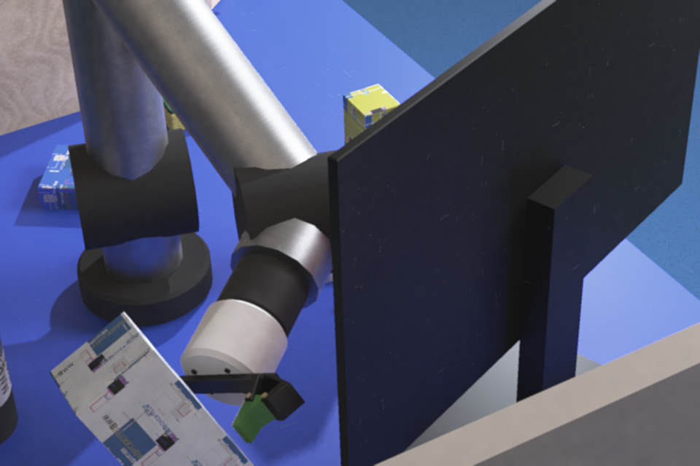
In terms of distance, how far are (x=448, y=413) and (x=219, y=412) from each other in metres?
0.21

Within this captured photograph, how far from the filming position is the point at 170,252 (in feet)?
4.91

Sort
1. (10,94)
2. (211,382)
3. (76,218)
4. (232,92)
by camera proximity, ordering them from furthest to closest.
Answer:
(10,94) → (76,218) → (232,92) → (211,382)

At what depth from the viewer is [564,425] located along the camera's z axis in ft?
2.02

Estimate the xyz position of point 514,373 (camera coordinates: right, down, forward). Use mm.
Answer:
(152, 130, 1420)

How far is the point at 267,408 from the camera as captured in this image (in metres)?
1.12

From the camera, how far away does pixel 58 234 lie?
162.3 cm

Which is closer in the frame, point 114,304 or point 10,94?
point 114,304

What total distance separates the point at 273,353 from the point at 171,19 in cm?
30.3

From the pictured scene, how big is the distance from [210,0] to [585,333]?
76.0cm

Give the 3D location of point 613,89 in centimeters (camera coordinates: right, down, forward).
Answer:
(21.3, -11.6, 124.0)

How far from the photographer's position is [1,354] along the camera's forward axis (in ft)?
4.41

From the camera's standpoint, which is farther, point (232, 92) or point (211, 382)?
point (232, 92)

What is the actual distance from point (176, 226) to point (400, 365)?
0.41 meters

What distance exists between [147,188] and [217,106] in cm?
19.2

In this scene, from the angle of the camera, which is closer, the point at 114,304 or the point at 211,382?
the point at 211,382

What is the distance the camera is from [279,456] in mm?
1357

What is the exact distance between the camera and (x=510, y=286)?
1.22 meters

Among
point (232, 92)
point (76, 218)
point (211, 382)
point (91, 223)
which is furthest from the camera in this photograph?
point (76, 218)

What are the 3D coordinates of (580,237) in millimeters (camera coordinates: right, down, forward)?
(184, 3, 1229)

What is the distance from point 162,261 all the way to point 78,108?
38.7cm

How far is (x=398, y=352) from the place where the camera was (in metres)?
1.11

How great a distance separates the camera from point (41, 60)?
1750mm
